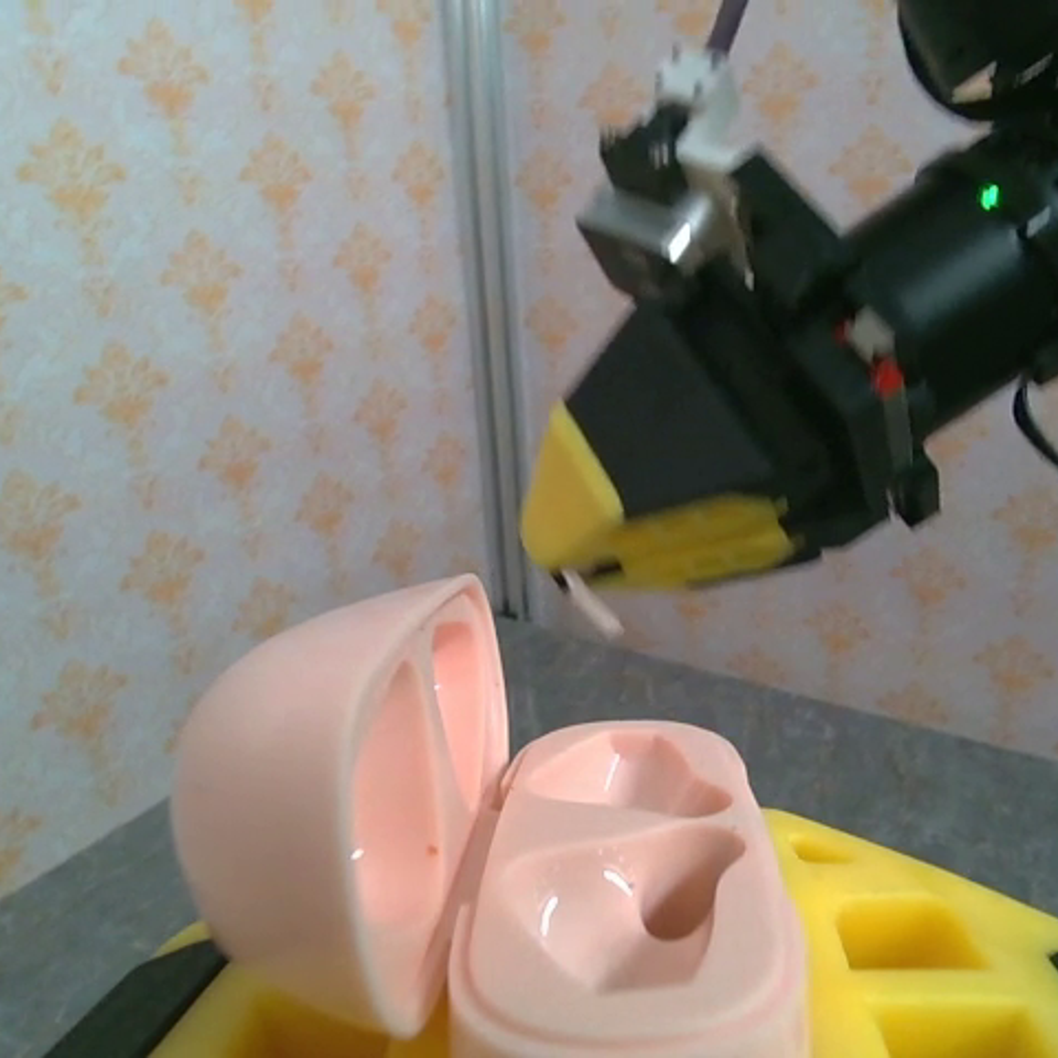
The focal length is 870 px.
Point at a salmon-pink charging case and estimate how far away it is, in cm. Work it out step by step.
Pixel: (585, 891)
Edge pixels: (173, 817), (761, 817)
Apparent size = 761 - 173 = 588 px
Actual size ≈ 4.2 cm
Depth = focal length * actual size / apparent size = 870 * 4.2 / 588 = 6.2 cm
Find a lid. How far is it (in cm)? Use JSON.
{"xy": [340, 761], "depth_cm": 5.0}
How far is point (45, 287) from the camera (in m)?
0.490
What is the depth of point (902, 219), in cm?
20.2
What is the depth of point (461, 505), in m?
0.842
